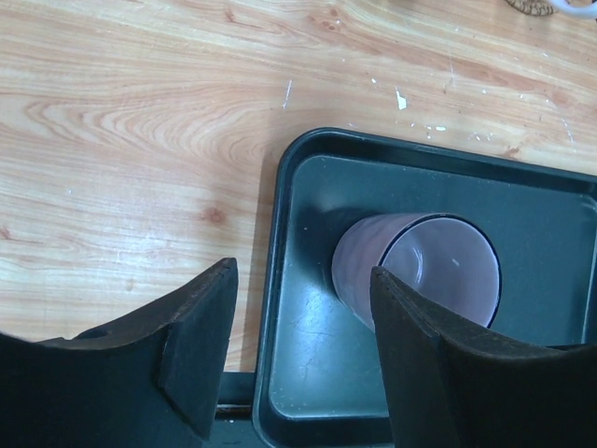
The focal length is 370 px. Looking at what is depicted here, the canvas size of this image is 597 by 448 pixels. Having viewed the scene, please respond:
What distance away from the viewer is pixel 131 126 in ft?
0.799

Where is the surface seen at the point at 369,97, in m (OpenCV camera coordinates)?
(0.052, -0.102, 0.285)

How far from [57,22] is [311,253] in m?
0.226

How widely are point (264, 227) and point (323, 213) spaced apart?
1.83 inches

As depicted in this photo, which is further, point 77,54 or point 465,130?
point 465,130

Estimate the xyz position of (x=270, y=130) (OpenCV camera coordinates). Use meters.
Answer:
(-0.024, -0.071, 0.268)

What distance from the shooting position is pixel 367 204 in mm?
290

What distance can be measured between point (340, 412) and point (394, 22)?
12.43 inches

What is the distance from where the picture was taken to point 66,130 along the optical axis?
234mm

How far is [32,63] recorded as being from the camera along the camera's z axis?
0.226 metres

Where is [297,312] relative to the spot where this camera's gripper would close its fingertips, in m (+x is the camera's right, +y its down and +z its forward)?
(-0.005, 0.047, 0.132)

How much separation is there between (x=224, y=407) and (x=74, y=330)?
0.120 metres

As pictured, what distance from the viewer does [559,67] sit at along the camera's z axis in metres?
0.329

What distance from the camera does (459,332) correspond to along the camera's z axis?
0.080 metres

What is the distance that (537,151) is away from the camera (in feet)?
1.082

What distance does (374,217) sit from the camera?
27.4 centimetres

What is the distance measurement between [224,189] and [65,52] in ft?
0.432

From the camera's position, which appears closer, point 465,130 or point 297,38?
point 297,38

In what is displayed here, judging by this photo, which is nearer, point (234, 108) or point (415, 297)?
point (415, 297)

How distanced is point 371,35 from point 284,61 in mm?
74

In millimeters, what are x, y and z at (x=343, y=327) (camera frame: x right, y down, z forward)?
(32, 80, 292)

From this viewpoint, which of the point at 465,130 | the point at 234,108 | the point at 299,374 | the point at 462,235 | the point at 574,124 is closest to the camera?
the point at 462,235

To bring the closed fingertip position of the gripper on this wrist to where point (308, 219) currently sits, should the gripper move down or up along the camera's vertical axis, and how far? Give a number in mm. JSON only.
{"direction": "up", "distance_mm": 24}

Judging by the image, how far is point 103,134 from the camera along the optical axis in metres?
0.239

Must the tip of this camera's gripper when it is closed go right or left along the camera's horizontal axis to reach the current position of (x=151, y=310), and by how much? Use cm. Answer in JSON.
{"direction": "left", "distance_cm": 3.8}

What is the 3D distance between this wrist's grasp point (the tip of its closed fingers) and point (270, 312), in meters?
0.116

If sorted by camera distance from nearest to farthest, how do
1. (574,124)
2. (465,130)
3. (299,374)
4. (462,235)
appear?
(462,235) → (299,374) → (465,130) → (574,124)
